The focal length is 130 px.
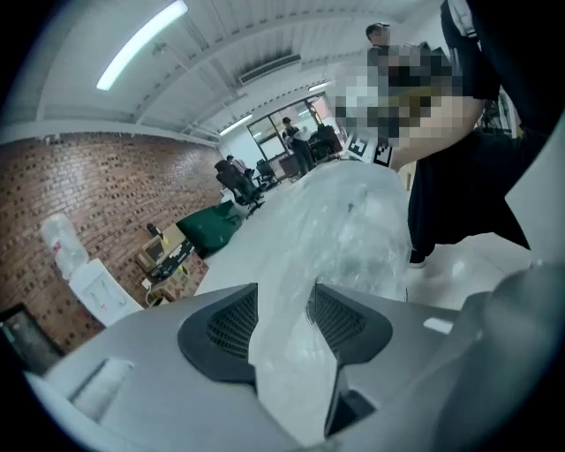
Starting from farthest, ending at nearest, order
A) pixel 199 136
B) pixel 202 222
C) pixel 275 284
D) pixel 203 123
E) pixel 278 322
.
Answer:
1. pixel 199 136
2. pixel 203 123
3. pixel 202 222
4. pixel 275 284
5. pixel 278 322

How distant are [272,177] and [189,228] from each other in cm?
371.7

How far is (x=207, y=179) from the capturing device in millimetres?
3062

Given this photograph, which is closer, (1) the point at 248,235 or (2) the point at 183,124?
(1) the point at 248,235

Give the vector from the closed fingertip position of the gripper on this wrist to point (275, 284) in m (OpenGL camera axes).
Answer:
(-0.063, -0.354, -0.697)

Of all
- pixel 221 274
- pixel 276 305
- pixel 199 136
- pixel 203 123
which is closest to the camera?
pixel 276 305

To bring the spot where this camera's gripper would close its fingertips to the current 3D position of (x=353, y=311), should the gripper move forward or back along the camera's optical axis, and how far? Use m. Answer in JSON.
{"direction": "back", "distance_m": 0.054}

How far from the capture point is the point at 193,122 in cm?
249.2

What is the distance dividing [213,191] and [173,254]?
2.365 metres

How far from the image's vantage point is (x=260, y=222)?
6.533 feet

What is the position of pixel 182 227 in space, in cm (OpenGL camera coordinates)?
(-130.4, -7.3, -145.6)

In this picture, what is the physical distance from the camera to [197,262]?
4.487 ft

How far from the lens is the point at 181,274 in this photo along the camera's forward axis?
1.103 metres

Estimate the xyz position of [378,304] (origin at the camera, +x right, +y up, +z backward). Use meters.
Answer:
(0.048, -0.042, -0.053)

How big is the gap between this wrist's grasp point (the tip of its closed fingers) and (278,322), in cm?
64.1

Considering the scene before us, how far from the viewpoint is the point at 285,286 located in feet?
2.478

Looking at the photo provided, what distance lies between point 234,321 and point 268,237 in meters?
1.372

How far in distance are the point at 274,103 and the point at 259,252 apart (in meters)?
4.757

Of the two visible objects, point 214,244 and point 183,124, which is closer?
point 214,244

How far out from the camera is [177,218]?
1.765 m

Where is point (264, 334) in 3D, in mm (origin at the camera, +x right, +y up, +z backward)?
(-98, -555, -536)

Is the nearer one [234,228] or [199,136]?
[234,228]

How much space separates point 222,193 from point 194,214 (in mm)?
2168

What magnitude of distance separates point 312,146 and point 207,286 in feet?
14.015

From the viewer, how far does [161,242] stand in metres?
1.071

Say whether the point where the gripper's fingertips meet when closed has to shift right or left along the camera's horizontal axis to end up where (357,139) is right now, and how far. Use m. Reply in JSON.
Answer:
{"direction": "right", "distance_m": 0.134}

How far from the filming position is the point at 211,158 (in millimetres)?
3736
